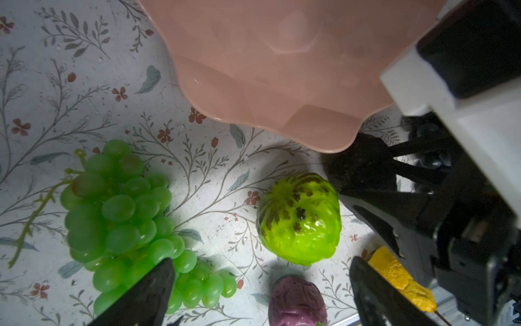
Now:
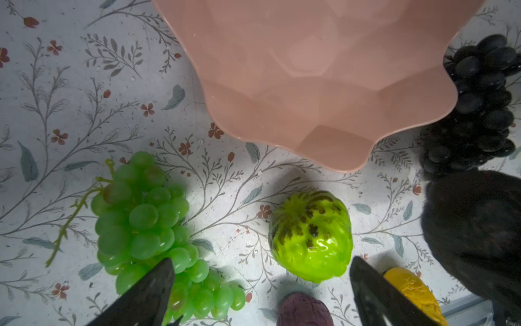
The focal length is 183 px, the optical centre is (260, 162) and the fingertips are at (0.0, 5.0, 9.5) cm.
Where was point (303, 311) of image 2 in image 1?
[294, 293]
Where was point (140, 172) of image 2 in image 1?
[115, 161]
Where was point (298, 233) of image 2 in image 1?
[285, 217]
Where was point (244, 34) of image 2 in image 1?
[221, 6]
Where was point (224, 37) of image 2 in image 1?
[198, 8]
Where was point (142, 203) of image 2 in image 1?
[118, 195]
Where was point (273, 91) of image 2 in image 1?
[256, 70]
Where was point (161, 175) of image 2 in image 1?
[139, 165]
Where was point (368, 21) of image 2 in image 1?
out of view
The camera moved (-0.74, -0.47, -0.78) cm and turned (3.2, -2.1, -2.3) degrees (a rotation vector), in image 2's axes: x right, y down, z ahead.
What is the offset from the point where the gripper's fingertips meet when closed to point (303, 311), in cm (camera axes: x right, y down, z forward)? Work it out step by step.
In image 1: (294, 293)
Lens distortion: small
With the camera's turn undone = (294, 293) rotated by (-3.2, 2.1, 2.3) degrees = (297, 312)
Parallax in x = 297 - 303 = -6 px, too small to triangulate
Depth by eye ≈ 17.7 cm
Right of the camera ≈ 4.2 cm
Down from the camera ≈ 13.5 cm
Offset = (right, down, depth) - fingertips = (4.2, 13.5, 17.7) - (0.0, 5.0, 9.5) = (4.2, 8.5, 8.2) cm
Between the fingers? no
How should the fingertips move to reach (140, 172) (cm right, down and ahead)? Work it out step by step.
In image 1: (115, 161)
Lens distortion: small, but non-square pixels can throw off triangulation
Depth by eye ≈ 15.8 cm
Right of the camera = (x - centre x) · depth / focal length = (140 - 260) · 15.8 / 183 = -10.4 cm
Down from the camera = (y - centre y) · depth / focal length = (172 - 162) · 15.8 / 183 = 0.9 cm
Offset = (right, down, depth) - fingertips = (-10.4, 0.9, 15.8) - (0.0, 5.0, 9.5) = (-10.4, -4.1, 6.3) cm
Between the fingers? no
